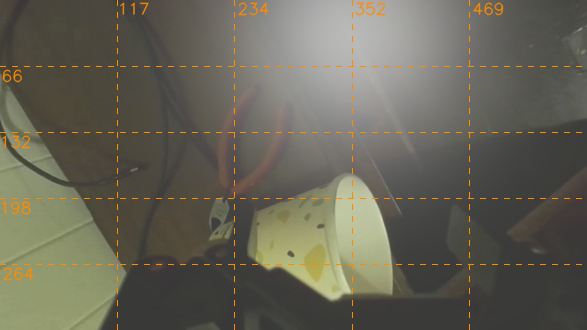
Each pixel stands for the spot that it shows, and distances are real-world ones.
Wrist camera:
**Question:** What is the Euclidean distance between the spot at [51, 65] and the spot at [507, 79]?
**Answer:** approximately 19.2 in

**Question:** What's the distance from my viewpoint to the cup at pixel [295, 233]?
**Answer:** approximately 8.5 in

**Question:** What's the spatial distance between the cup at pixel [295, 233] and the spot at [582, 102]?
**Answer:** approximately 15.3 in

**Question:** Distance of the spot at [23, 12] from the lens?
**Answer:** approximately 13.2 in

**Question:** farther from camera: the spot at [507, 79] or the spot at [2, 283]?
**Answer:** the spot at [507, 79]

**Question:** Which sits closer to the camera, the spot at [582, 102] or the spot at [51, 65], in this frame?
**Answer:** the spot at [51, 65]

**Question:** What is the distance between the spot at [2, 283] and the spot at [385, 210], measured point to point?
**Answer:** approximately 14.3 in

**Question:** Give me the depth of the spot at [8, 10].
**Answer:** approximately 13.4 in

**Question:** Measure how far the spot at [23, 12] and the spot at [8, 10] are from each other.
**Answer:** approximately 0.7 in

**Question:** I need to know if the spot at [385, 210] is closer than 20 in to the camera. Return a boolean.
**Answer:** true

